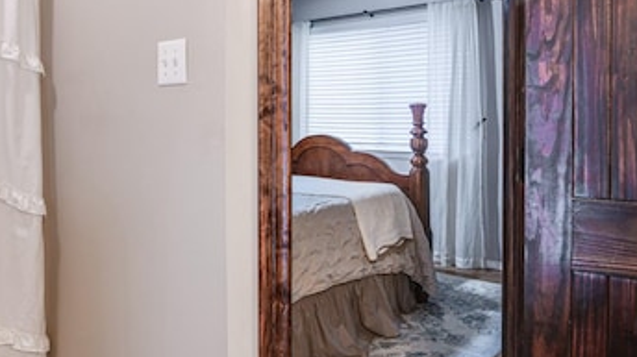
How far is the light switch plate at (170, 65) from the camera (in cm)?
143.8
